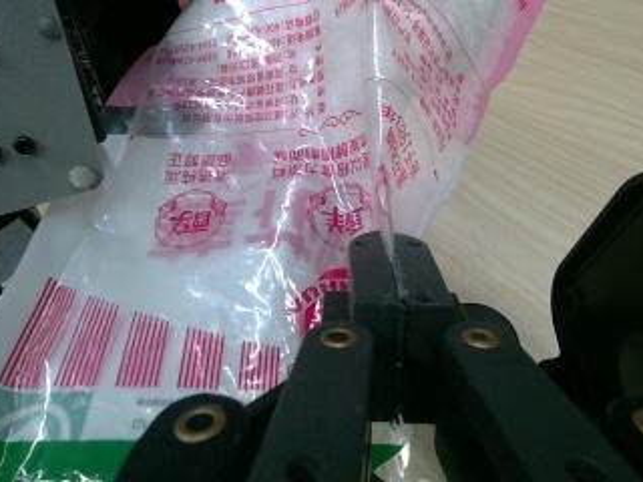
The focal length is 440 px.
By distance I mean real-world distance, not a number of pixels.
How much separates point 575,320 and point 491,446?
0.105 m

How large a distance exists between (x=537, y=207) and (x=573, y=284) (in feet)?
0.483

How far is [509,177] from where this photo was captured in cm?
29.0

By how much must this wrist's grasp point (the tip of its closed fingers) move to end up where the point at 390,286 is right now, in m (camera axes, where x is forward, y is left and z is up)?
(-0.026, 0.002, -0.002)

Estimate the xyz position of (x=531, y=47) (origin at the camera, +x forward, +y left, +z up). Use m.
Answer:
(0.346, -0.172, 0.159)

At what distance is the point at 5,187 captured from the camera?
0.338 feet

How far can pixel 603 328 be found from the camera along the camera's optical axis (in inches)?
4.89

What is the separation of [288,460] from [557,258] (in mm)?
250

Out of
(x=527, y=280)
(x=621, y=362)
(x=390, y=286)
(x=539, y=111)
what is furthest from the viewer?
(x=539, y=111)

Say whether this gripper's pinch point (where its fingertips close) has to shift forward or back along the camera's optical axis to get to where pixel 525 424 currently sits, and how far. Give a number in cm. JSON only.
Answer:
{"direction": "back", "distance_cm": 6.0}

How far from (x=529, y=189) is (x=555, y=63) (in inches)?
4.94

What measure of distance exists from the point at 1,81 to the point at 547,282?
0.256 meters

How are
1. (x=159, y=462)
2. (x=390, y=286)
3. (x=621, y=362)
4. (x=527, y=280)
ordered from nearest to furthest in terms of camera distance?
(x=159, y=462)
(x=390, y=286)
(x=621, y=362)
(x=527, y=280)

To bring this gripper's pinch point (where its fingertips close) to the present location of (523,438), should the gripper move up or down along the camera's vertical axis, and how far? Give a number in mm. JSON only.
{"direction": "down", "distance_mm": 17}

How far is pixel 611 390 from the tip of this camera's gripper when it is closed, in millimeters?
77

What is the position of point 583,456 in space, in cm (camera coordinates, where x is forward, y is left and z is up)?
(4.6, -2.9, -2.4)

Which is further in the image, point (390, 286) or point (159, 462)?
point (390, 286)

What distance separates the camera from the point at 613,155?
0.903ft

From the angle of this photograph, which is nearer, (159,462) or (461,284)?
(159,462)

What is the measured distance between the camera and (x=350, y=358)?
67mm

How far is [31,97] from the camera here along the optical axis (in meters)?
0.094

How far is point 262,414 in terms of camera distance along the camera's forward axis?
6.5 cm

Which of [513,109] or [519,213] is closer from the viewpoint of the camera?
[519,213]

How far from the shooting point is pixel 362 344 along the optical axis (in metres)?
0.070

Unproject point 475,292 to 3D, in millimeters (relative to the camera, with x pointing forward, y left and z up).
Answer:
(256, -92, -31)

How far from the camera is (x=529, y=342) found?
0.233 m

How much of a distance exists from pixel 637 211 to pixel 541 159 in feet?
0.667
